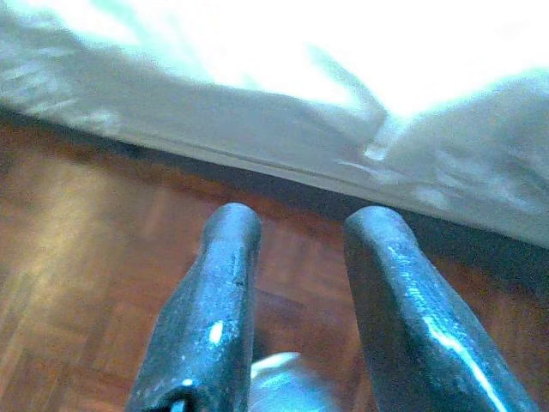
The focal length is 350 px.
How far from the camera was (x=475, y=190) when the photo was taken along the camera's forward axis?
38.6 centimetres

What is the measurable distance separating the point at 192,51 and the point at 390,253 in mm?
333

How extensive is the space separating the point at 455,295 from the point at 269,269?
0.65 metres

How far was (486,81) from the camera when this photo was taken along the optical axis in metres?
0.26

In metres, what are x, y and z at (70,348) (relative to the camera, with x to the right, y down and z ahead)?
(-0.407, 0.270, 0.654)

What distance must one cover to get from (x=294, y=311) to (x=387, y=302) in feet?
2.11

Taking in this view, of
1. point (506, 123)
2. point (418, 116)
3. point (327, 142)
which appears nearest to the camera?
point (506, 123)

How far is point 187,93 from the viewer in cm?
36.6

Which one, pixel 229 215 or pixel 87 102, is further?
pixel 87 102

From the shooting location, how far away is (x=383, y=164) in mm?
381

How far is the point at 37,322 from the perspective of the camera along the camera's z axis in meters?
0.66

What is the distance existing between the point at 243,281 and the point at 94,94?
1.425 ft

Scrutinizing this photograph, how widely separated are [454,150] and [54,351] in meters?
0.76

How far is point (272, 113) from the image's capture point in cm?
36.0

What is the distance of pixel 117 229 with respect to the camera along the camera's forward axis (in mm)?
697

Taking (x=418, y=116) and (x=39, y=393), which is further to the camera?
(x=39, y=393)

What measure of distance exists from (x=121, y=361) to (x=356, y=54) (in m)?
0.67

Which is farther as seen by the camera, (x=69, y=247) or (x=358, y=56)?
(x=69, y=247)

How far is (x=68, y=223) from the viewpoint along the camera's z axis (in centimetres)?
69.9

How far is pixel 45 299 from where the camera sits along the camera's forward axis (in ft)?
2.20

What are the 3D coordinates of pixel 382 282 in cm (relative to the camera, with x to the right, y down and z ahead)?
(2.0, 1.5, 7.0)

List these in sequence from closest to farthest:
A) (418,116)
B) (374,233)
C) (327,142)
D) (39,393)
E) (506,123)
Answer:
(374,233) < (506,123) < (418,116) < (327,142) < (39,393)

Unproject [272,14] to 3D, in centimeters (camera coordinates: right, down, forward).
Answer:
(-0.9, -18.9, 33.4)
